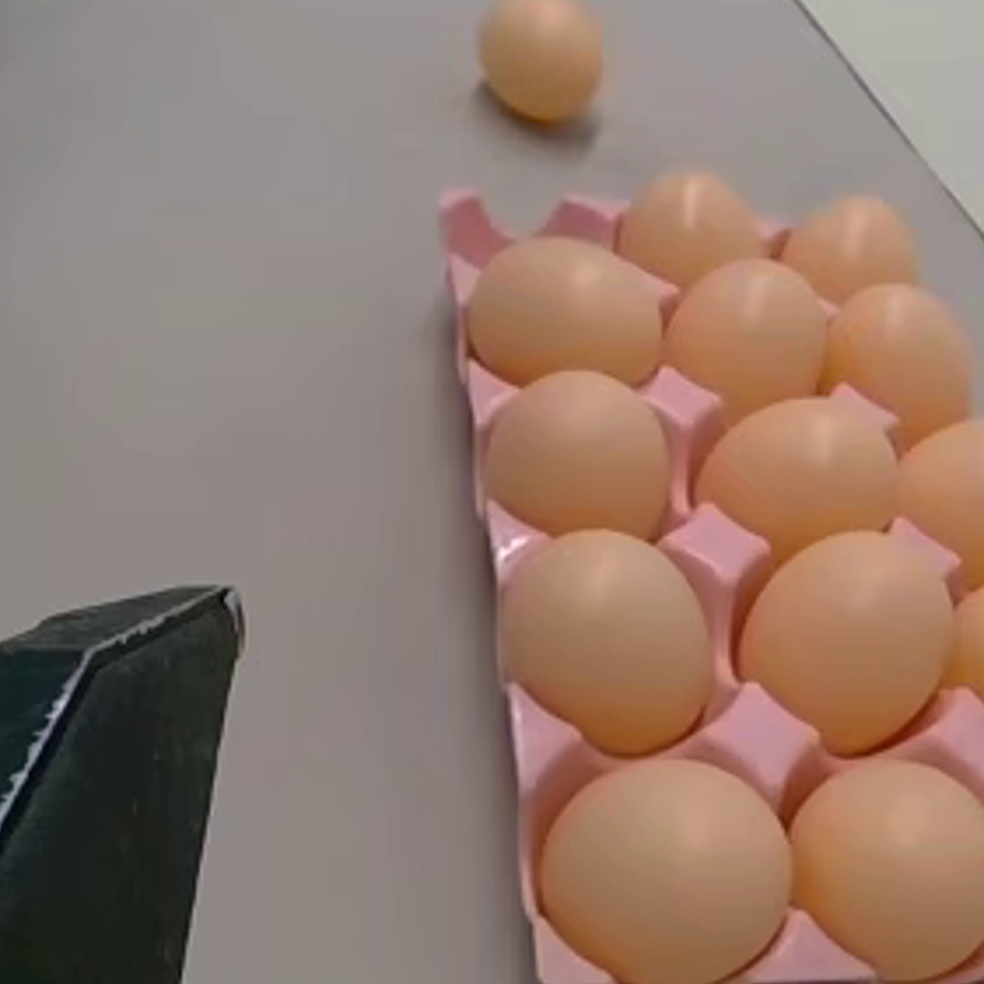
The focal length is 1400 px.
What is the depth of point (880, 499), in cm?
30.4
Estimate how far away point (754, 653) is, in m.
0.281
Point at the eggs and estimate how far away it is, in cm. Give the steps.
Position in the image: (667, 870)
Opposite edges: (569, 798), (768, 948)
Size in the image = √((768 - 569)² + (948 - 798)²) = 249 px
True size ≈ 4.2 cm
Depth = focal length × true size / size in the image = 1400 × 4.2 / 249 = 23.6 cm
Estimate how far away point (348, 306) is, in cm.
37.6
